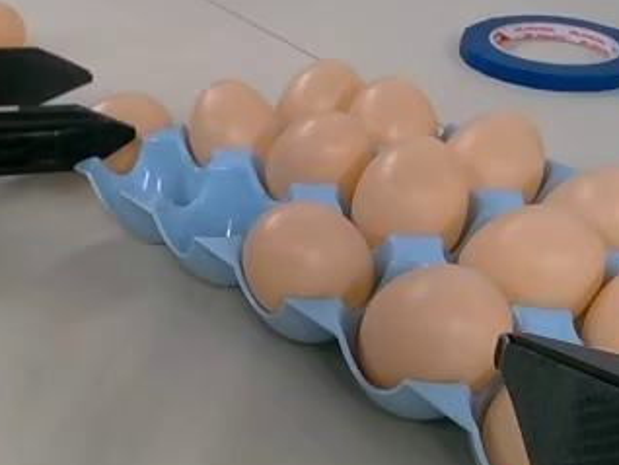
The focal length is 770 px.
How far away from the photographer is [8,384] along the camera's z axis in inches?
10.04

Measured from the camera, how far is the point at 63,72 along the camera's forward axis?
1.265 ft

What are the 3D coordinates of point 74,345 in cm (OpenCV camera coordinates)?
(-8.7, 4.2, 27.6)

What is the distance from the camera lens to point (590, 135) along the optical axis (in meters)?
0.443

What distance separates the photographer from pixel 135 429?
0.782ft

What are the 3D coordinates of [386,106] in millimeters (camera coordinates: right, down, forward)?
(32, -53, 345)

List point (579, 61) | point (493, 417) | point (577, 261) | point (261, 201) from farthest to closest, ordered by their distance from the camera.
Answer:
1. point (579, 61)
2. point (261, 201)
3. point (577, 261)
4. point (493, 417)

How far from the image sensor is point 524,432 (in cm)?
10.4

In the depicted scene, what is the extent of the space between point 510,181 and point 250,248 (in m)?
0.114

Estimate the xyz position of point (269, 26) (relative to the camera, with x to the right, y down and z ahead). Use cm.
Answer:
(-3.2, -15.5, 60.3)

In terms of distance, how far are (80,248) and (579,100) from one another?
1.013ft

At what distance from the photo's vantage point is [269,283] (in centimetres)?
24.3

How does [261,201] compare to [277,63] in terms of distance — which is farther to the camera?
[277,63]

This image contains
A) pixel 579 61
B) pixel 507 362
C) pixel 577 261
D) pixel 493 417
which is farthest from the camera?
pixel 579 61

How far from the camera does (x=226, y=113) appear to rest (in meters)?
0.330

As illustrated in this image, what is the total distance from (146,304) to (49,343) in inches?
1.67

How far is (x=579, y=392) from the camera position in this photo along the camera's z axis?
0.089 meters

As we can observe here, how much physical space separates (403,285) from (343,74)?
0.530 ft

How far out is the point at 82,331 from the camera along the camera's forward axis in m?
0.283

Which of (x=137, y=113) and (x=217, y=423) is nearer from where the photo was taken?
(x=217, y=423)

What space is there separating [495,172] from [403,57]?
255mm

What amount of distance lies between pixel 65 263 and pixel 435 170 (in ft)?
0.518

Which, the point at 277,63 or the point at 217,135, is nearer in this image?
the point at 217,135
